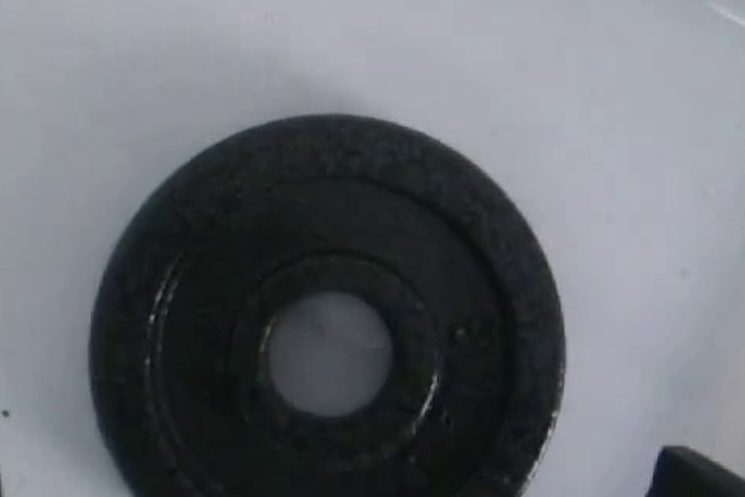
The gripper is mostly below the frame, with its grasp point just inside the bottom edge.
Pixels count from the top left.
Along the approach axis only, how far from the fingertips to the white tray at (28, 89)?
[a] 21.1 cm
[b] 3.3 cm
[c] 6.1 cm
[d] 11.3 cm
c

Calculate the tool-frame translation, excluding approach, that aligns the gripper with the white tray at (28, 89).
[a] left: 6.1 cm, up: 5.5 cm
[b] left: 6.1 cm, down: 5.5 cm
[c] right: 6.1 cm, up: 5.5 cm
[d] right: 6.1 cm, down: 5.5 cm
a

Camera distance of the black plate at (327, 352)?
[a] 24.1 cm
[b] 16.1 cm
b

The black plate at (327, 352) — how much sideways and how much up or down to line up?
Left: 0.1 cm, up: 0.4 cm.

